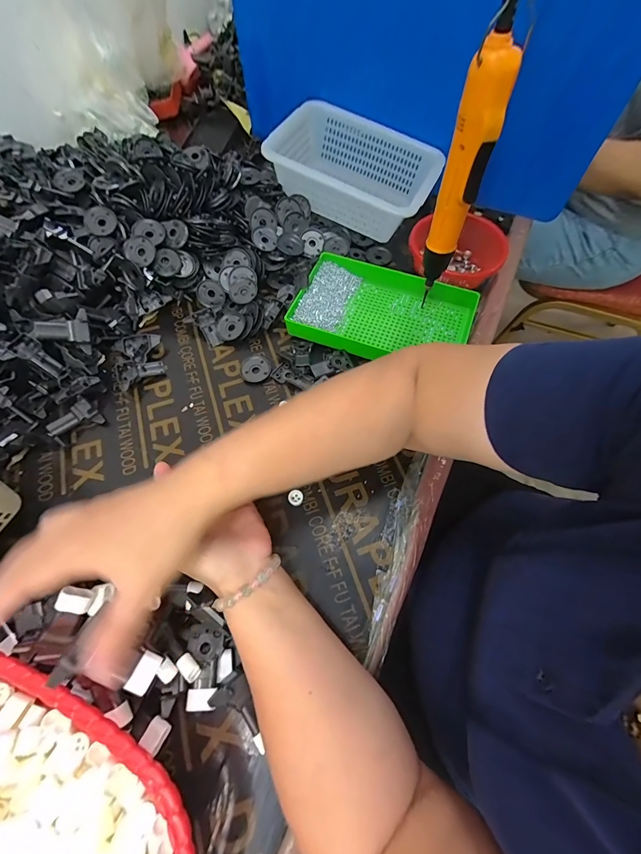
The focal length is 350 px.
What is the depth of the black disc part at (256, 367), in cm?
49.5
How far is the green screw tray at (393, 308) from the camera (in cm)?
50.9
